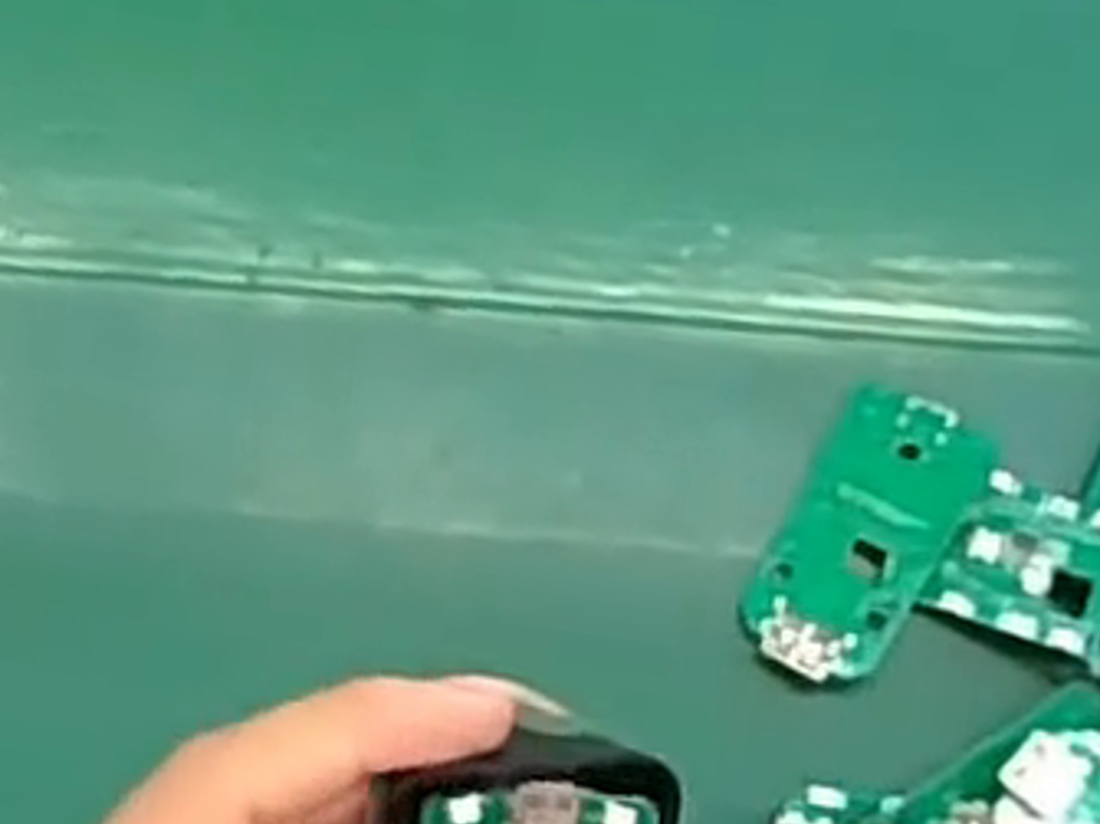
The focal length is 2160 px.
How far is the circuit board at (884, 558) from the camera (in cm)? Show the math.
Opposite edges: (939, 405), (786, 681)
True size ≈ 6.4 cm
Size in the image = √((939 − 786)² + (681 − 405)²) = 316 px
Distance = focal length × true size ÷ size in the image = 2160 × 6.4 ÷ 316 = 43.7 cm
